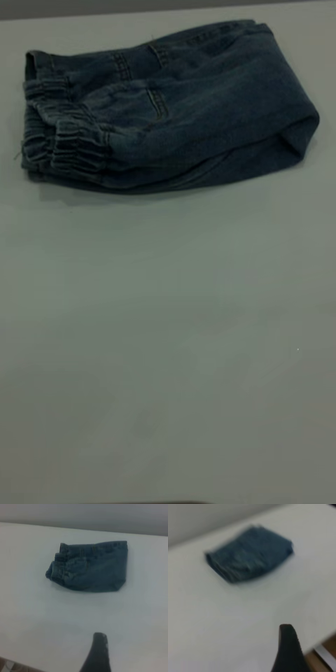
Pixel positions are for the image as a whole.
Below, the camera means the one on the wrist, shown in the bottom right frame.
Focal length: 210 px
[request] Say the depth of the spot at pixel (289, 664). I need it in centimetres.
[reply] The spot at pixel (289, 664) sits about 8.5 centimetres away.
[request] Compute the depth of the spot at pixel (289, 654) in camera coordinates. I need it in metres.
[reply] The depth is 0.092 metres.
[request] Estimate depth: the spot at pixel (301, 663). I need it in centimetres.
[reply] The camera is 8.6 centimetres from the spot at pixel (301, 663).
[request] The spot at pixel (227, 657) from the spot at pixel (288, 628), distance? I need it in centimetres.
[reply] That's roughly 36.4 centimetres.
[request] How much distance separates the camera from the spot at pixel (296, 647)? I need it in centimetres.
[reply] Maybe 10.0 centimetres.
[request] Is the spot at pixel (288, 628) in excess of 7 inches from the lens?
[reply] No.
